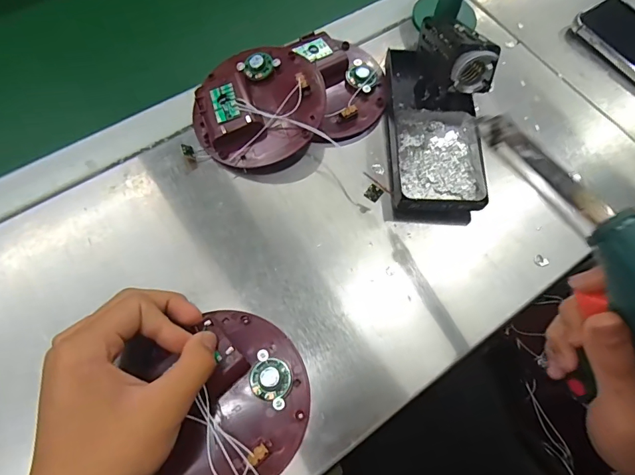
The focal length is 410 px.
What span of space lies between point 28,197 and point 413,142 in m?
0.333

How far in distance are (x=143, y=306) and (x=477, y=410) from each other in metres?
0.447

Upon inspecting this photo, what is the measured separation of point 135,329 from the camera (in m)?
0.250

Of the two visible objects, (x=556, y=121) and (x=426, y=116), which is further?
(x=556, y=121)

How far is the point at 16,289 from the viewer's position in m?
0.315

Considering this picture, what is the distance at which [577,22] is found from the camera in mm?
450

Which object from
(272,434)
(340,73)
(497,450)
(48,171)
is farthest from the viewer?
(497,450)

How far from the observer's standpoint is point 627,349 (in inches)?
8.30

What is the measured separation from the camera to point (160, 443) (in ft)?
0.750

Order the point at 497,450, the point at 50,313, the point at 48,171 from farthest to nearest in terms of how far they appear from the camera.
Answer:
1. the point at 497,450
2. the point at 48,171
3. the point at 50,313

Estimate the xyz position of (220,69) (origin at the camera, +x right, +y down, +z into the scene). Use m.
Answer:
(-0.090, -0.157, 0.388)

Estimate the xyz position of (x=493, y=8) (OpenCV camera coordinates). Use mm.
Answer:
(201, -261, 473)

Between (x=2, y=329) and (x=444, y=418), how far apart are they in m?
0.483

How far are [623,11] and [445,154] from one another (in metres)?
0.295

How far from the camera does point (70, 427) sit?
0.694 feet

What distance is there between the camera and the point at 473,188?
355mm

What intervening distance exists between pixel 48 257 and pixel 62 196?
0.057 meters

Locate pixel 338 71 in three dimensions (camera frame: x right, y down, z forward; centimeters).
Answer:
(2.0, -16.2, 40.5)

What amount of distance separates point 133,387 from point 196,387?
3.7 cm

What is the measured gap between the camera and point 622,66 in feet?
1.434

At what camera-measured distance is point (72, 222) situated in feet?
1.113

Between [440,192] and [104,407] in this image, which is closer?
[104,407]

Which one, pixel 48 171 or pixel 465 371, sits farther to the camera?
pixel 465 371
